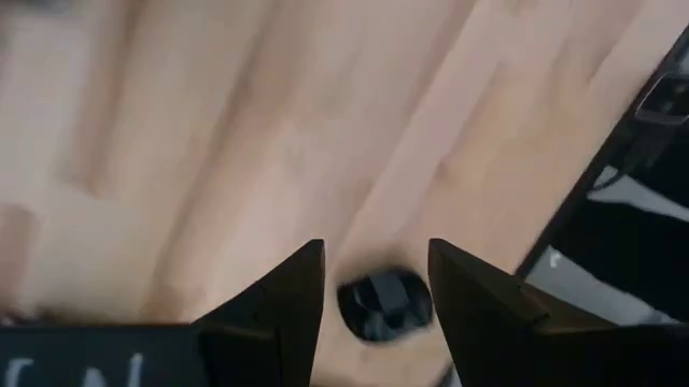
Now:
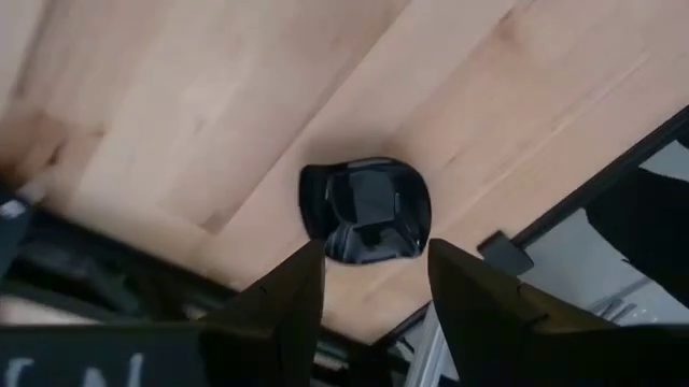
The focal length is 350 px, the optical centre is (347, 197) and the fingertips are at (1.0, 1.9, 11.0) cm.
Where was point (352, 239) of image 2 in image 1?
[380, 324]
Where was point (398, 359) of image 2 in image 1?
out of view
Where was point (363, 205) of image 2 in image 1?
[384, 301]
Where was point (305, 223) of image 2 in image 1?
[347, 324]
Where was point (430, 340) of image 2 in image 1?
out of view
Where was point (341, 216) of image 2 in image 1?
[370, 309]
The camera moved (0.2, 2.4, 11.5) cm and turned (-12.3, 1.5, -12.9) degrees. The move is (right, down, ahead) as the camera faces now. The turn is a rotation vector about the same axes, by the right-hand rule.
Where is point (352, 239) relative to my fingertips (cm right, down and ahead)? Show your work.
In image 1: (380, 324)
Lens distortion: small
Corrected for the turn = (380, 324) rotated by (12.3, -1.5, 12.9) degrees = (350, 247)
Parallax in y = 247 - 239 = 8 px, too small to triangulate
Depth by eye ≈ 24.3 cm
Right of the camera = (x - centre x) * depth / focal length = (352 - 347) * 24.3 / 350 = 0.3 cm
Down from the camera = (y - centre y) * depth / focal length = (239 - 197) * 24.3 / 350 = 2.9 cm
Offset = (right, down, depth) - fingertips = (0.3, 2.9, 24.3) - (1.0, 1.9, 11.0) = (-0.7, 1.0, 13.3) cm
Would the fingertips close on that exact spot? no
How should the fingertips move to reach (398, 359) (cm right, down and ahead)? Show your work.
In image 1: out of view, so can't triangulate
Depth by eye ≈ 31.4 cm
Right of the camera ≈ 4.7 cm
Down from the camera ≈ 14.7 cm
Offset = (right, down, depth) - fingertips = (4.7, 14.7, 31.4) - (1.0, 1.9, 11.0) = (3.7, 12.8, 20.4) cm
Would the fingertips close on that exact spot? no
